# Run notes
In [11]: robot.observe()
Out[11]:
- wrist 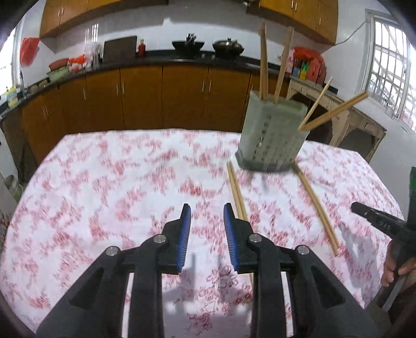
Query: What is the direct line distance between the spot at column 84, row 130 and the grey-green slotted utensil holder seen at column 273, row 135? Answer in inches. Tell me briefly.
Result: Close to 71.3 in.
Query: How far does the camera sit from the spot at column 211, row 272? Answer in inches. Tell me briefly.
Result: Roughly 6.5 in from the viewpoint.
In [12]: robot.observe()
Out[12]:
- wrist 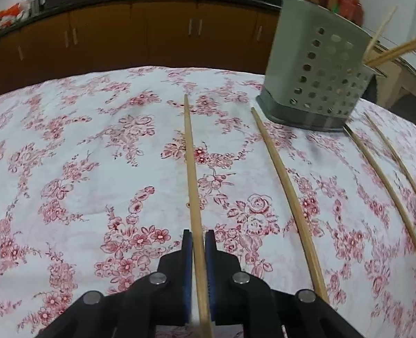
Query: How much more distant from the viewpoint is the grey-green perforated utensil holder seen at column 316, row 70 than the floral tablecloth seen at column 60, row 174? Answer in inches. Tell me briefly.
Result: By about 1.5 in.
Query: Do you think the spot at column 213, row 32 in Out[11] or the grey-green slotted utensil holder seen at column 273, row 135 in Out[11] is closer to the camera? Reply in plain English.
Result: Going with the grey-green slotted utensil holder seen at column 273, row 135 in Out[11].
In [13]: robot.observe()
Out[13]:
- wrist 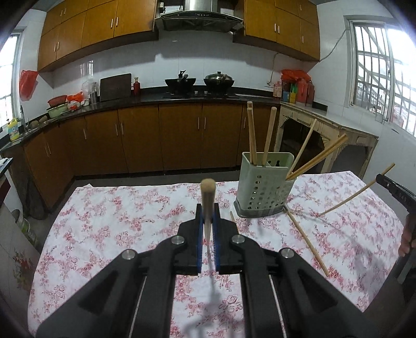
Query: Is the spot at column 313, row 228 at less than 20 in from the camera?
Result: yes
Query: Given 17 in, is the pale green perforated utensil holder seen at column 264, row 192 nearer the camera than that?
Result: yes
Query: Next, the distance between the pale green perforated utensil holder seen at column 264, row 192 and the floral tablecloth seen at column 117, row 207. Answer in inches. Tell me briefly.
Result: Roughly 14.4 in in a straight line.
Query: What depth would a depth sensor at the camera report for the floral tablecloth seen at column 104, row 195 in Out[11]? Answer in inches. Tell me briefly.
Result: 8.9 in from the camera.
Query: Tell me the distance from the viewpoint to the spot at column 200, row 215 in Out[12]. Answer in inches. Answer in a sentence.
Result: The depth is 5.6 in.
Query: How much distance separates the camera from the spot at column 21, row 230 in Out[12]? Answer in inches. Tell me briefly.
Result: Approximately 4.2 in.
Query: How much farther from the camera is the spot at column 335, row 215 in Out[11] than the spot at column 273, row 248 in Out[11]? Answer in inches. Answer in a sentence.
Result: The spot at column 335, row 215 in Out[11] is 6.8 in farther back.
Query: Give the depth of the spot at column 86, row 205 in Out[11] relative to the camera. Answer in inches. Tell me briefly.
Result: Looks like 8.0 in.
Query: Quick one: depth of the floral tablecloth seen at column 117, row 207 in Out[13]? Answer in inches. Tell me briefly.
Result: 14.2 in or so.
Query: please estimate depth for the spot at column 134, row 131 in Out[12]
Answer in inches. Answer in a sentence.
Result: It's roughly 7.5 in from the lens.
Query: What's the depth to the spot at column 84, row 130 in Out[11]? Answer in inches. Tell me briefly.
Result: Maybe 51.2 in.
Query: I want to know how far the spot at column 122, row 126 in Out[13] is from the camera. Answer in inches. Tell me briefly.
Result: 49.8 in.
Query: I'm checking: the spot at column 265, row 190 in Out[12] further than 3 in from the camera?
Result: yes
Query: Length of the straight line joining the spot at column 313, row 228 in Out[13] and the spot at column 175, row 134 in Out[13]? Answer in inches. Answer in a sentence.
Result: I get 51.8 in.
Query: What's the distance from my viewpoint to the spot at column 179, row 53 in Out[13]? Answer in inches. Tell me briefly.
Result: About 57.6 in.
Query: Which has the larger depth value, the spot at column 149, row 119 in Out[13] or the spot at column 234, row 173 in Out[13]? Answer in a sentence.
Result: The more distant is the spot at column 234, row 173 in Out[13].
